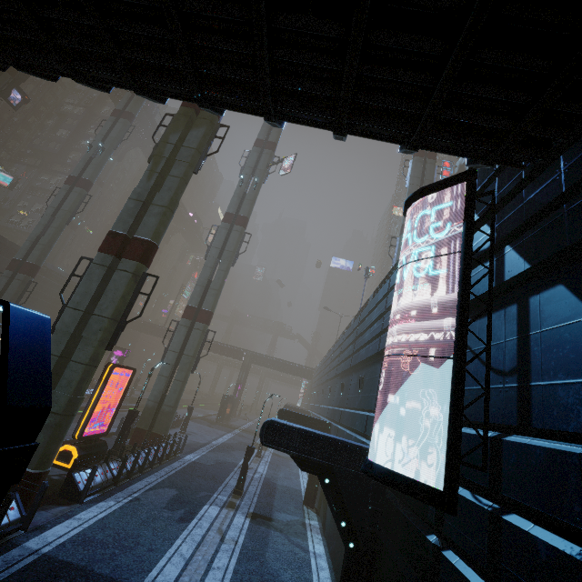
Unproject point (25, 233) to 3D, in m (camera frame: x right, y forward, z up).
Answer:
(-44.45, 48.62, 9.65)

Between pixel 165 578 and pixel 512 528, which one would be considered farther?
pixel 165 578

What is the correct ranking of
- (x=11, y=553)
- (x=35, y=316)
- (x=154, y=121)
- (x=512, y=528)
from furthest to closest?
1. (x=154, y=121)
2. (x=11, y=553)
3. (x=512, y=528)
4. (x=35, y=316)

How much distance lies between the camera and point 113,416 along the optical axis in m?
16.1

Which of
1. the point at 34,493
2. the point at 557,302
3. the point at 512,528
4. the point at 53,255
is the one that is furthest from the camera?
the point at 53,255

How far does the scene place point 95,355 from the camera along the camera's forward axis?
36.2 ft

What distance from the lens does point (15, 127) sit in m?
52.1

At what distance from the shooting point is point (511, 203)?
5352mm

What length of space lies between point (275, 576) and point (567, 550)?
414 inches

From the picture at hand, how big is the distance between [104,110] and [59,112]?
751 cm

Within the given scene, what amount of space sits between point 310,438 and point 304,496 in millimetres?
13131

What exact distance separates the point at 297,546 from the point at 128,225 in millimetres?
15686

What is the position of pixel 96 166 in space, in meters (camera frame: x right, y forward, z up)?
(-18.47, 27.69, 11.81)

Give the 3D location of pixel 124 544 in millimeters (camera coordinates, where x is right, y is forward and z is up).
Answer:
(-5345, 9320, -8112)

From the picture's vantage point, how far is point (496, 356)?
16.4 ft

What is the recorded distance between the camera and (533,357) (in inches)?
166

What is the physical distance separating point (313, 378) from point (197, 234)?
4884 cm

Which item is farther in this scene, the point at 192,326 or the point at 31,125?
the point at 31,125

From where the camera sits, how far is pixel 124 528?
399 inches

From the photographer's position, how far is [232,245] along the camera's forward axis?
81.1ft

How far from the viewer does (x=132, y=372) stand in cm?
1688

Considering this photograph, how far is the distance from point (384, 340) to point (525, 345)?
727cm

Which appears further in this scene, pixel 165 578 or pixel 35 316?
pixel 165 578
